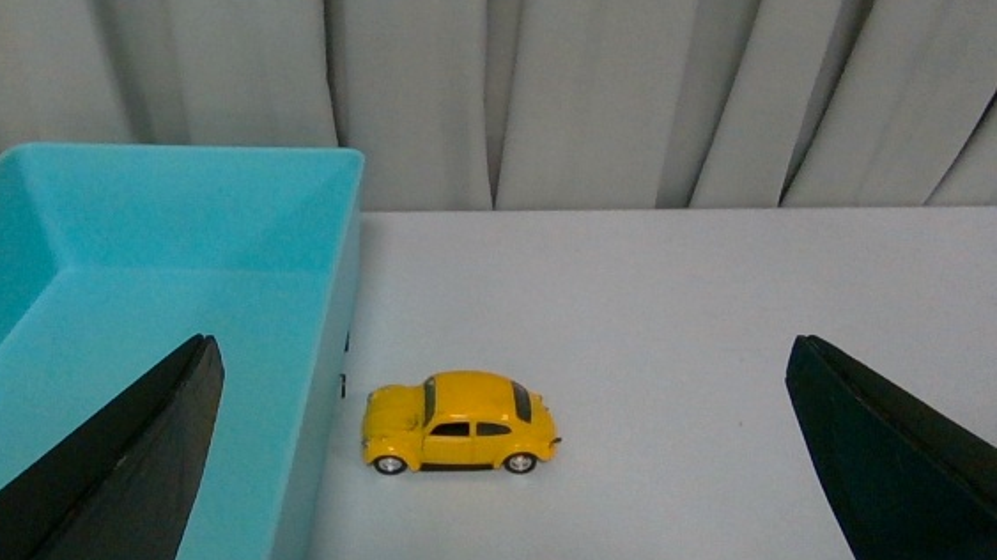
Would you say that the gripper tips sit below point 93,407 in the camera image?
Nope
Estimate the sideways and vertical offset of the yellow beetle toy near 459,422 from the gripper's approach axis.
0.006 m to the right, then 0.210 m down
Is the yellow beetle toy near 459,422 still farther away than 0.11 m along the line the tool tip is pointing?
Yep
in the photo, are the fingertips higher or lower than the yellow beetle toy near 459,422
Higher
